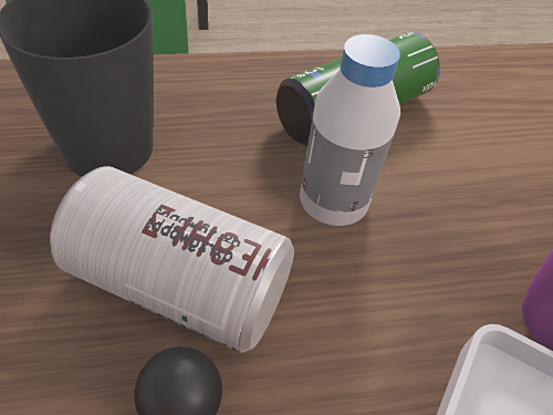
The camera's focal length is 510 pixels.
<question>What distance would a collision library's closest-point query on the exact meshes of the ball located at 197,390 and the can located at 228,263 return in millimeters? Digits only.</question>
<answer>9</answer>
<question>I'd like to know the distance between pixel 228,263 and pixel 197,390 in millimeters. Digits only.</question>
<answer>60</answer>
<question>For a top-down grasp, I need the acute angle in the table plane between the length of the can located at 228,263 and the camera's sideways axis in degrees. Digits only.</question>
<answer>24</answer>
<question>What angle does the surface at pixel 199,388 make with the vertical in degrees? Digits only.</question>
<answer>55</answer>
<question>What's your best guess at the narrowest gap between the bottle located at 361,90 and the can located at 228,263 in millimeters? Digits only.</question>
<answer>54</answer>
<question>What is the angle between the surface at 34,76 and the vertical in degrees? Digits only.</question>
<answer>5</answer>
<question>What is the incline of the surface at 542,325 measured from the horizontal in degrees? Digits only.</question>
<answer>82</answer>
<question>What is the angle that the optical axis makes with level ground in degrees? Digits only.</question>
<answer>51</answer>
